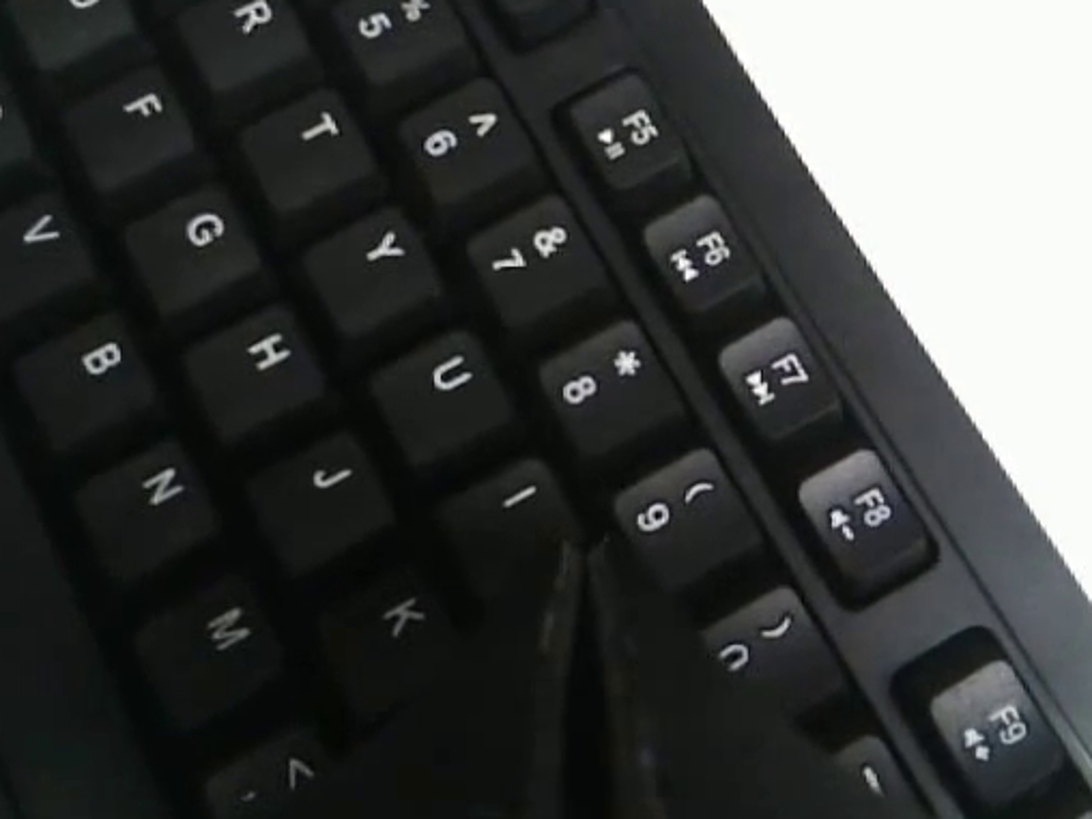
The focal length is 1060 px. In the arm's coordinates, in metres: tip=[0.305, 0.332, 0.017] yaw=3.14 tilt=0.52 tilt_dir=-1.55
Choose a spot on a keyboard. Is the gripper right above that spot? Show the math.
Keyboard: pixel (351, 259)
Going straight down, the gripper lands at: (580, 668)
Error right in the picture ≈ -0.031 m
Error up in the picture ≈ 0.051 m
Picture right, in the arm's axes = (cos(yaw), sin(yaw)) = (cos(3.14), sin(3.14)) = (-1.000, 0.002)
Picture up, in the arm's axes = (-sin(yaw), cos(yaw)) = (-0.002, -1.000)
Move = error right * picture right + error up * picture up = -0.031 * (-1.000, 0.002) + 0.051 * (-0.002, -1.000) = (0.031, -0.051) m
New position = tip + move = (0.305, 0.332) + (0.031, -0.051) = (0.336, 0.281) m
Length of the move = sqrt(0.031^2 + (-0.051)^2) = 0.060 m
Lined up (within 0.02 m)? 0.060 >= 0.02, so no
